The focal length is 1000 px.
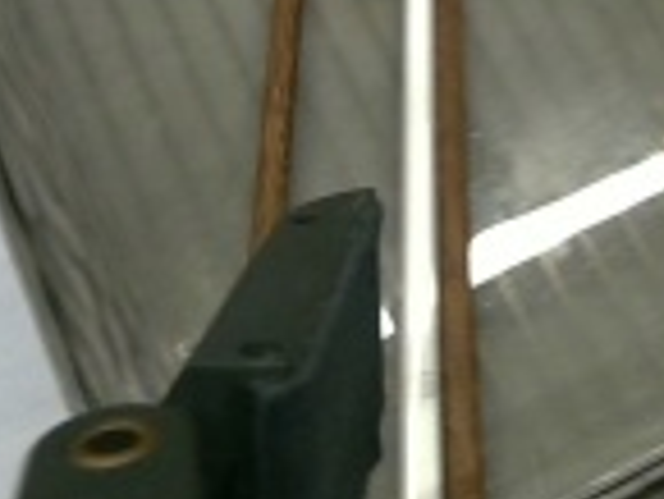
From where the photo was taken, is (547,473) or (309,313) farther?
(547,473)

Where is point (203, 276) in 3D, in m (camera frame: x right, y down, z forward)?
(-0.026, 0.005, 0.217)

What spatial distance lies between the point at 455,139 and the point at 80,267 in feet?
0.270

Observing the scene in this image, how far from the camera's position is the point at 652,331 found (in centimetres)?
20.5

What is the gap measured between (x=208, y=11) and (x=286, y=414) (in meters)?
0.176

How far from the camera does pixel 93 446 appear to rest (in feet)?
0.235

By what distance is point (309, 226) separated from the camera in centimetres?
9.7

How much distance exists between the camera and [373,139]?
0.726 feet

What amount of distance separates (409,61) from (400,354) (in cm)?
6.6

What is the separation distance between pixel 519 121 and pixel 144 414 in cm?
16.2

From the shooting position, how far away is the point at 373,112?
22.3 cm

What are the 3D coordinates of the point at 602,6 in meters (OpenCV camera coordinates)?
(0.064, -0.058, 0.226)

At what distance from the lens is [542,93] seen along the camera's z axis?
0.221m

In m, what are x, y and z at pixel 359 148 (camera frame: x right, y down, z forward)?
(0.007, -0.022, 0.221)

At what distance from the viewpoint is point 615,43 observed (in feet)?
0.734

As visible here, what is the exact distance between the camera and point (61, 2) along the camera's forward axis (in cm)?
23.7

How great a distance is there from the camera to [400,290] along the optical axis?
0.210 meters

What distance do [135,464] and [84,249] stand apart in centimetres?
15.7

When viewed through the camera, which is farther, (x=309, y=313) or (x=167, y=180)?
(x=167, y=180)

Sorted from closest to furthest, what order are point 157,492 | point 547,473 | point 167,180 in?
1. point 157,492
2. point 547,473
3. point 167,180

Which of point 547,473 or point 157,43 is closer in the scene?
point 547,473

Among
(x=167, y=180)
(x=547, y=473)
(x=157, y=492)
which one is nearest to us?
(x=157, y=492)

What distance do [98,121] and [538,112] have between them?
97 millimetres
